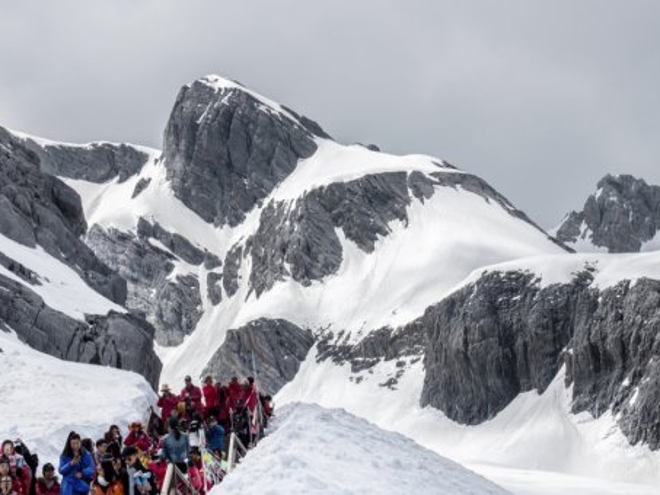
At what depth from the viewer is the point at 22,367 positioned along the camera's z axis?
37282 mm

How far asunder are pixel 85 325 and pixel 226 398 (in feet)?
151

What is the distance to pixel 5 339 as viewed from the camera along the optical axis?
5986 cm

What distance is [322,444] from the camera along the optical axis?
744 inches

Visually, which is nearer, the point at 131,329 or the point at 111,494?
the point at 111,494

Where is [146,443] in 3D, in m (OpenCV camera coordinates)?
(-4.84, 5.16, 25.15)

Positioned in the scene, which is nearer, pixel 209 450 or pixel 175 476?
pixel 175 476

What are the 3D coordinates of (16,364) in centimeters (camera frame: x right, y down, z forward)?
(-1230, 460, 3753)

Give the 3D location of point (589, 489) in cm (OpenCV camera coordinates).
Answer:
(1745, 1633, 6416)

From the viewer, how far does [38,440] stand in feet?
89.5

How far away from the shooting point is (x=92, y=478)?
65.5 feet

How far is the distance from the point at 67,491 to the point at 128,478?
138 cm

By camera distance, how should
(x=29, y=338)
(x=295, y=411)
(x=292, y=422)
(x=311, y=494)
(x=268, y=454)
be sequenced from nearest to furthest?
(x=311, y=494) < (x=268, y=454) < (x=292, y=422) < (x=295, y=411) < (x=29, y=338)

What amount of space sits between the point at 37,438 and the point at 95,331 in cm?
4603

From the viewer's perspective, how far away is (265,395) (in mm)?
29448

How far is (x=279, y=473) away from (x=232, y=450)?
7.93 metres

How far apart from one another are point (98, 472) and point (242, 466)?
12.2ft

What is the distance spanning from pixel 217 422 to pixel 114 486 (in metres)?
7.64

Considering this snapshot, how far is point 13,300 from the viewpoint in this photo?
7031 cm

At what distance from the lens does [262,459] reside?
57.1 ft

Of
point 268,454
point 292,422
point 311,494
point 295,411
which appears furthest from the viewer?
point 295,411

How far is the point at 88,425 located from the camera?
1172 inches

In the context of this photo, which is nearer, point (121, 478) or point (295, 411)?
point (121, 478)
